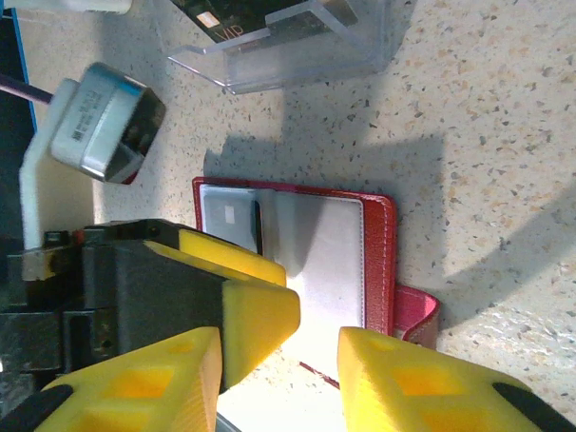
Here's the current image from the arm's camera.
Prompt: If I flick the holder located at x=378, y=251 sideways toward whichever left-or-right border of the image is farthest, does it go right or left?
(A) right
(B) left
Response: B

Prompt: Would the holder located at x=378, y=251 mostly fit inside a crop of the image's right half?
(A) no
(B) yes
Response: B

